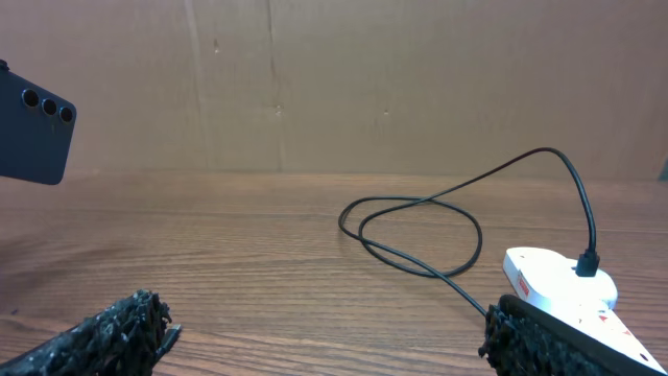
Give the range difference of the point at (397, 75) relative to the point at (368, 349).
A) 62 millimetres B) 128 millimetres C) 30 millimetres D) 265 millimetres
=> D
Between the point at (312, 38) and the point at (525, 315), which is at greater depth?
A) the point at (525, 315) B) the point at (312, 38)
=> B
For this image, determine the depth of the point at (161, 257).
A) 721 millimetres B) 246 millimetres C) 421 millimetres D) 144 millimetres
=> C
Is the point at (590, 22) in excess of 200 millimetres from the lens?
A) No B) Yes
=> B
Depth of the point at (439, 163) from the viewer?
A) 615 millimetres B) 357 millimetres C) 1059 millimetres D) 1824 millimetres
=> A
